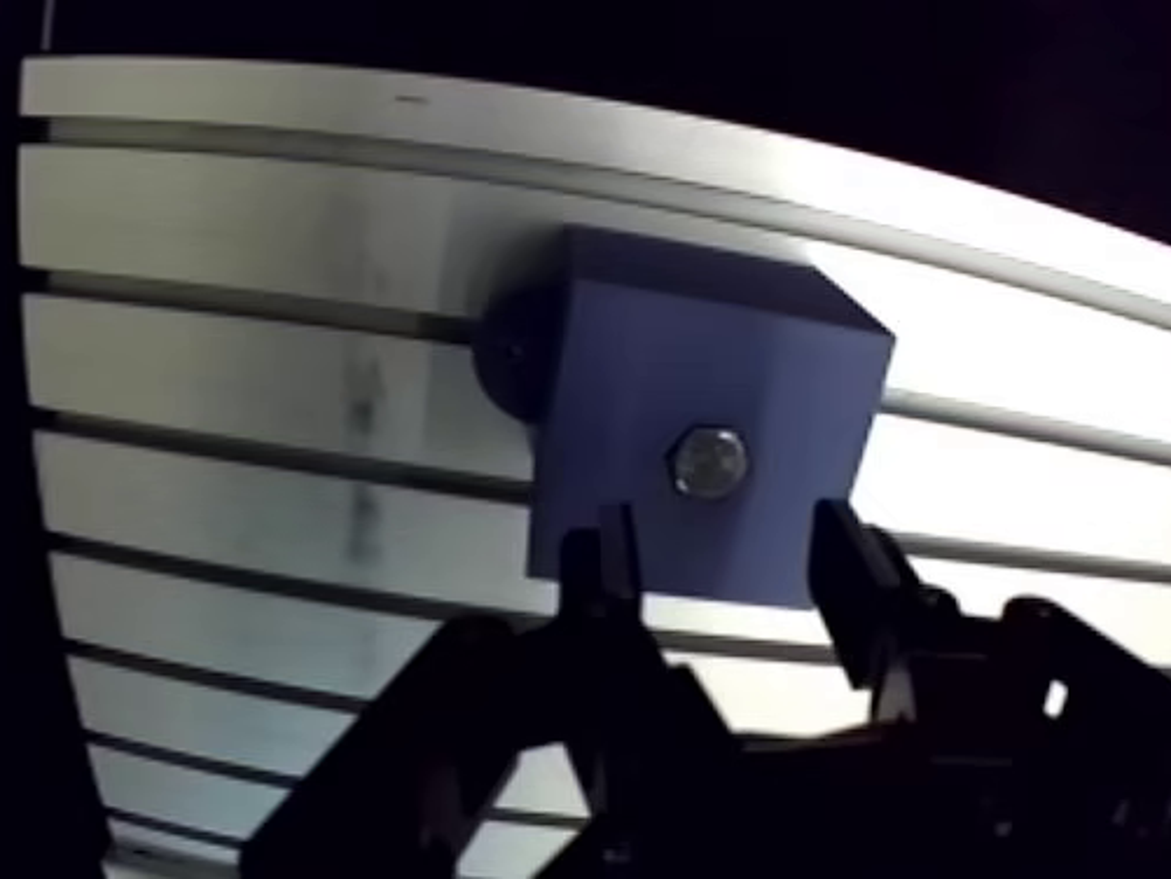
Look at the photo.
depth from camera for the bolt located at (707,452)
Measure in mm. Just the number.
202

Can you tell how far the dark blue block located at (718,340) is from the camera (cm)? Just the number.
19.3

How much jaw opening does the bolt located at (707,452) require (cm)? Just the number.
1.8

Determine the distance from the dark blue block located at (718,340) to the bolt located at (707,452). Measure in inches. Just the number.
1.0

